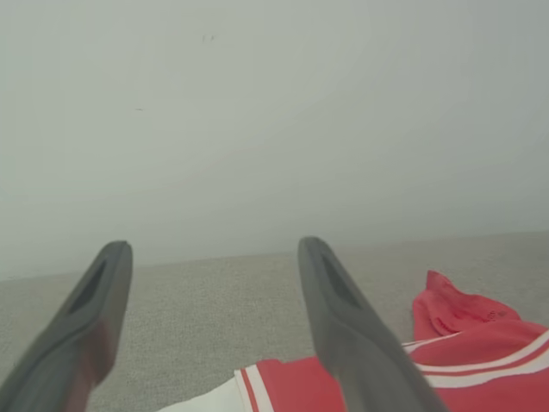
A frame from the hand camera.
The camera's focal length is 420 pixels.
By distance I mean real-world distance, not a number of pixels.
| spatial distance the spot at (508, 166) to the spot at (396, 40) | 28.9 cm |
| spatial distance the spot at (111, 123) to the spot at (32, 65) | 12.7 cm |
| spatial distance the spot at (171, 353) to the spot at (513, 269) | 35.7 cm |
| lens-to-spot at (396, 40) distance | 62.1 cm |
| measured depth of the spot at (471, 43) | 64.2 cm |
| greater camera distance (the spot at (508, 166), the spot at (171, 353)) | the spot at (508, 166) |
| the spot at (111, 123) farther than the spot at (513, 269) by | 13.5 cm |
| the spot at (32, 65) distance from viewpoint | 54.5 cm |
